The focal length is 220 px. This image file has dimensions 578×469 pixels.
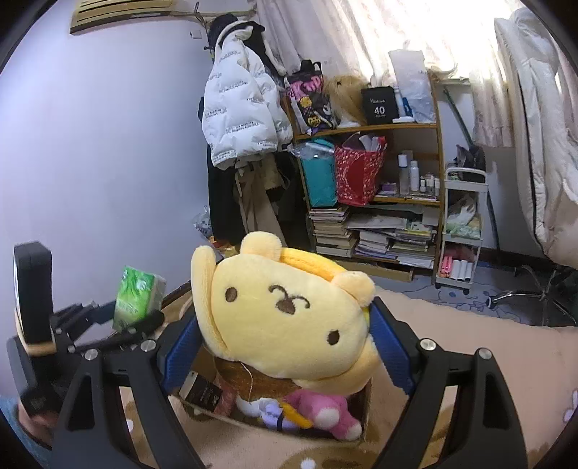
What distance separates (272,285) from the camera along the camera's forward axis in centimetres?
9.3

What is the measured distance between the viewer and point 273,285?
0.306 feet

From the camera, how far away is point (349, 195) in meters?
0.961

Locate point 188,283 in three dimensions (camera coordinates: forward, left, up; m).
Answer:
(1.339, 0.662, -0.321)

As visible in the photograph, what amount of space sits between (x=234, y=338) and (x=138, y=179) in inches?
51.46

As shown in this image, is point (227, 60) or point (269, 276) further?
point (227, 60)

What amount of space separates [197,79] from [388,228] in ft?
4.973

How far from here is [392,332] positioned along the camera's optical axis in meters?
0.078

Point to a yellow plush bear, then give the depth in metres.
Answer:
[285,317], 0.088 metres

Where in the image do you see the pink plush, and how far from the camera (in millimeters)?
[325, 411], 137 millimeters

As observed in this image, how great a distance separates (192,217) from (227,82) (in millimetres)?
829

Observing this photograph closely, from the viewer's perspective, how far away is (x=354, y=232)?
45.34 inches

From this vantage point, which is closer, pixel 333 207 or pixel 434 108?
pixel 434 108

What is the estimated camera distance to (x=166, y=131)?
1100 millimetres

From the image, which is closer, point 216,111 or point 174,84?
point 216,111

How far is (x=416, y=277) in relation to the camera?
1.023m

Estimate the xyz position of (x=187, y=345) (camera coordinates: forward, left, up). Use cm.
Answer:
(7.7, 4.2, -4.6)

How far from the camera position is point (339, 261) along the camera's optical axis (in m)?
1.232

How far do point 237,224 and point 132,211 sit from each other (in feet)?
2.080
